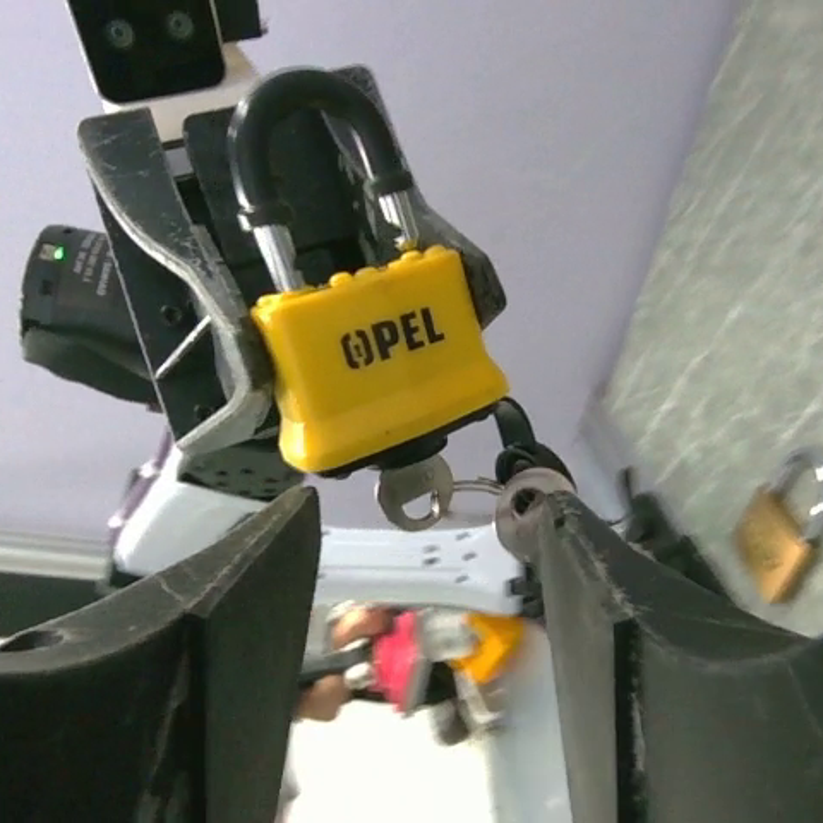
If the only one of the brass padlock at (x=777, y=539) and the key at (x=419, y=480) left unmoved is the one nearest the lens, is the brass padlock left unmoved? No.
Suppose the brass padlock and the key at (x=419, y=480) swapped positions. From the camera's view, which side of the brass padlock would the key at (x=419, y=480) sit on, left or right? Right.
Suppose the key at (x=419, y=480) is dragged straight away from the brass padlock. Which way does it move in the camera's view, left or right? Left.
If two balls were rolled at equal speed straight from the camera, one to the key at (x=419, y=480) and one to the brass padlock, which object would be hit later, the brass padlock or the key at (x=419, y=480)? The brass padlock.
